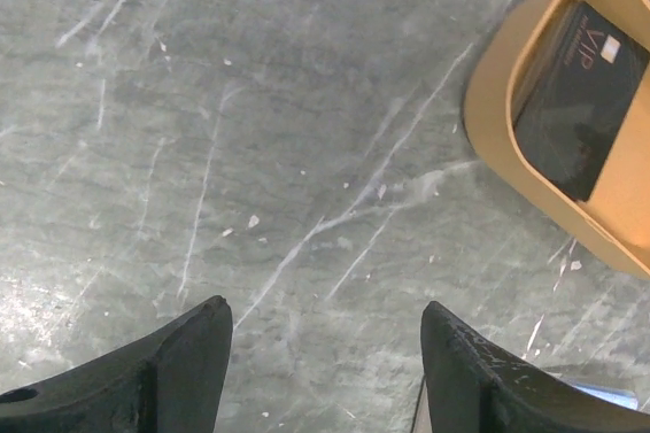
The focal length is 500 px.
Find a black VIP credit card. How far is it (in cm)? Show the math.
Position in the image: (581, 79)
Opposite edges: (540, 172), (607, 20)
Size in the image = sqrt((607 - 540)**2 + (172 - 20)**2) = 166 px
Real size ~ 8.2 cm
Distance from the camera = focal length * real size / size in the image = 500 * 8.2 / 166 = 24.7 cm
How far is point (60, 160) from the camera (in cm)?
20.2
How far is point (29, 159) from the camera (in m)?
0.20
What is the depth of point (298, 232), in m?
0.24
